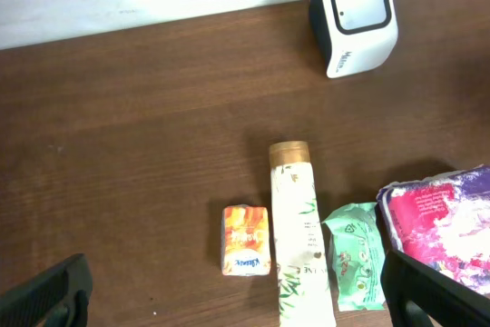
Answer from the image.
> If this photo were flipped left-to-right, would the teal packet @ (356, 249) be to the left or right of the small orange packet @ (247, 260)? Answer in JSON.
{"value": "left"}
> If the photo were rotated 90 degrees clockwise, would the teal packet @ (356, 249) appear below or above the small orange packet @ (247, 260)? Answer in JSON.
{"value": "below"}
